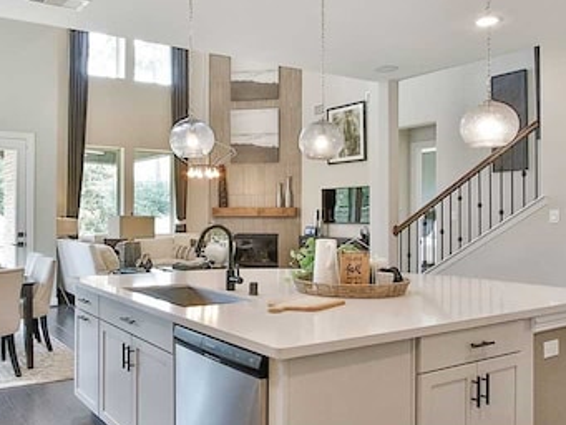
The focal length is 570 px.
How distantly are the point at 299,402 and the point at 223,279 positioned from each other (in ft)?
5.38

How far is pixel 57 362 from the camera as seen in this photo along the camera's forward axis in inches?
181

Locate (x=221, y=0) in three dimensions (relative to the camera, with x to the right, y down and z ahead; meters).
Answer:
(-0.43, -1.45, 3.85)

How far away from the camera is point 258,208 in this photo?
9.69 m

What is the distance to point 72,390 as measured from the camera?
392 centimetres

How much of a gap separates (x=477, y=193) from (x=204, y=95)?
498cm

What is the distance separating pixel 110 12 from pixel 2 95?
4.09 m

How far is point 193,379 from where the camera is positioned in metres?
2.27

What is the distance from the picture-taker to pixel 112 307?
9.74 feet

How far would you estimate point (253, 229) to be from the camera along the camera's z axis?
31.9ft

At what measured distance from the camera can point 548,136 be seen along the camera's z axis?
5.36 metres

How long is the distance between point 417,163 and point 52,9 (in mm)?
5640

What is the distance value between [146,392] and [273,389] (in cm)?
98

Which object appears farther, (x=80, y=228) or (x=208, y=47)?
(x=80, y=228)

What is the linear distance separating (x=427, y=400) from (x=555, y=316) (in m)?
0.94

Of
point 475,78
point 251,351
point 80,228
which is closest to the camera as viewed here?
point 251,351

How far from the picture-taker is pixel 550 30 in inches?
186

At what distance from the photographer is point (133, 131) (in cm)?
906

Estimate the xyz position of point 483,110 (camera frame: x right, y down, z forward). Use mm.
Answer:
(1157, -597, 3488)

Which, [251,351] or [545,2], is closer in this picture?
[251,351]

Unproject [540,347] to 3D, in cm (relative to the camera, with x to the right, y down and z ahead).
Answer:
(119, 63, 282)

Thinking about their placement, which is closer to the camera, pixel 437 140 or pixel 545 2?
pixel 545 2

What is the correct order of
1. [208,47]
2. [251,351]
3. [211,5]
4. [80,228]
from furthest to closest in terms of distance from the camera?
[80,228] → [208,47] → [211,5] → [251,351]
